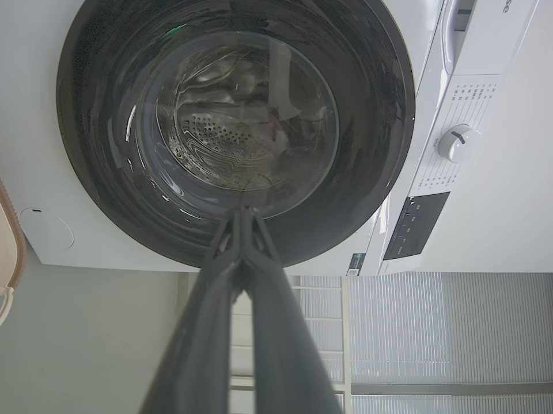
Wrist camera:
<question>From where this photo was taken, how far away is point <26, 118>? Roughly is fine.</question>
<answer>39 centimetres.</answer>
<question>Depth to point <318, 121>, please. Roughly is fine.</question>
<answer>44 centimetres.</answer>
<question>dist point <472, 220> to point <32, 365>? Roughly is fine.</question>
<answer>100 centimetres.</answer>
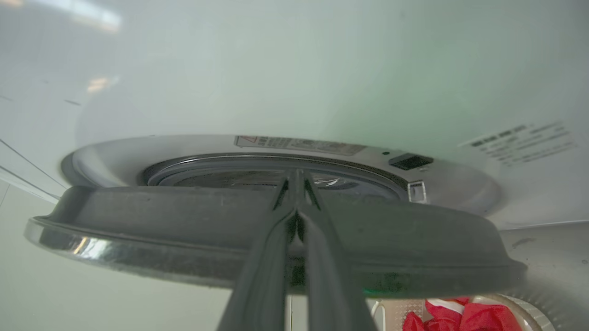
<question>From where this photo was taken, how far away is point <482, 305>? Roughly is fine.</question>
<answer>41 centimetres.</answer>
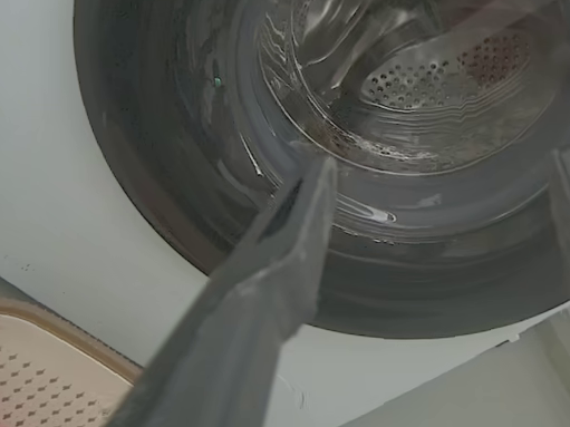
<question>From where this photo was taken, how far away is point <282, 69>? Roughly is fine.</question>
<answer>49 centimetres.</answer>
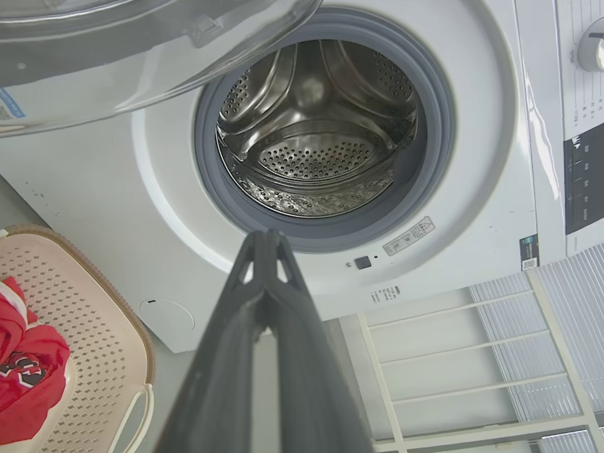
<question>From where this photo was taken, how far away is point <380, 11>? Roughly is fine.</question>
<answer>36 centimetres.</answer>
